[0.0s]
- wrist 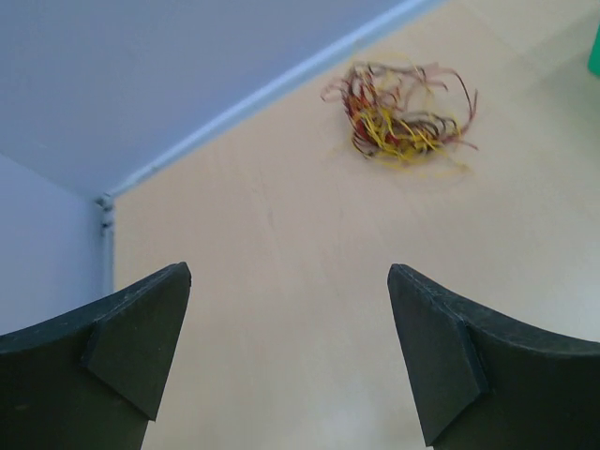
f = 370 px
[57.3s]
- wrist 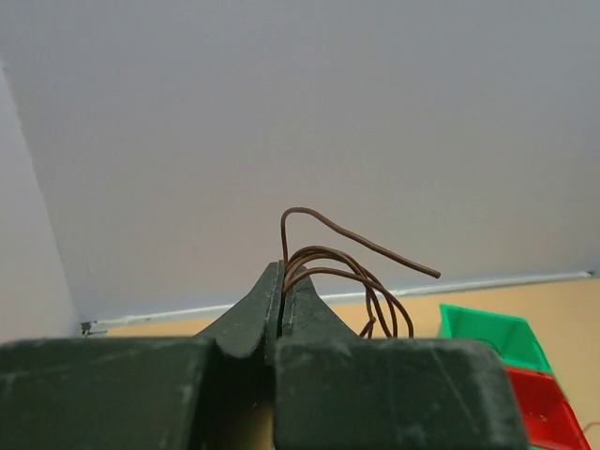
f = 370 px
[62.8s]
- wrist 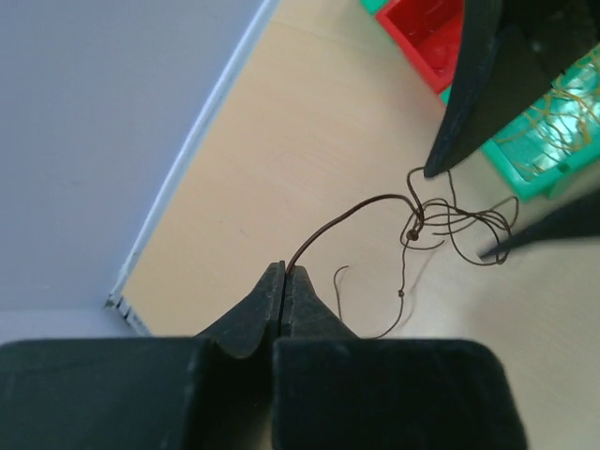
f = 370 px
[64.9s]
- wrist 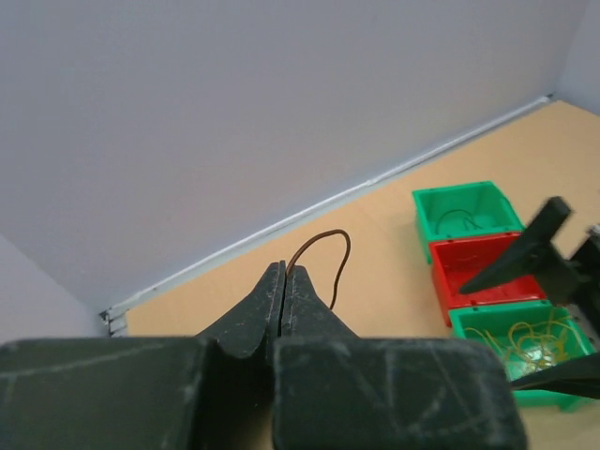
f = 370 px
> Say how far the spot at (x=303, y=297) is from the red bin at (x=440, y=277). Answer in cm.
47.8
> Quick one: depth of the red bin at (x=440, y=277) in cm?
53.5
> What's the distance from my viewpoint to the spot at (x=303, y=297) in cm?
10.4
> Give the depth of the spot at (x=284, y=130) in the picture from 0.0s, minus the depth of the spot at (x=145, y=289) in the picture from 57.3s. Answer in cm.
-22.6
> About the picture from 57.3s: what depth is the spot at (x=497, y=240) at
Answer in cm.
79.6
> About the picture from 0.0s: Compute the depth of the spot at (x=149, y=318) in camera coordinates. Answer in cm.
11.2
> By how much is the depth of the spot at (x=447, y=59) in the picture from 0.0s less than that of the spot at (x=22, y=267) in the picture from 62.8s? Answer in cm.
13.7
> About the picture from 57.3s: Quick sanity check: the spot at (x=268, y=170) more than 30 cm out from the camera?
Yes
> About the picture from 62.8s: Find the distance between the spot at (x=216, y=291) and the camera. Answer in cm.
52.0
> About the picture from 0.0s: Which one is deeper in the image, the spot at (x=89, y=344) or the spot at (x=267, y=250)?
spot at (x=267, y=250)
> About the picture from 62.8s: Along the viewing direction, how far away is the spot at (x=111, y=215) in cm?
57.5
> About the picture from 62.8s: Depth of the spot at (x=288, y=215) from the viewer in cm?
48.1
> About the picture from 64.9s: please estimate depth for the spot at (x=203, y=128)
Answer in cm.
57.6
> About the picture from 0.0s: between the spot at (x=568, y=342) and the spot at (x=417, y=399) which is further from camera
spot at (x=417, y=399)
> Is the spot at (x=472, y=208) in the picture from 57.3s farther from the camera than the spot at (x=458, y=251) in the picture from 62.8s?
Yes
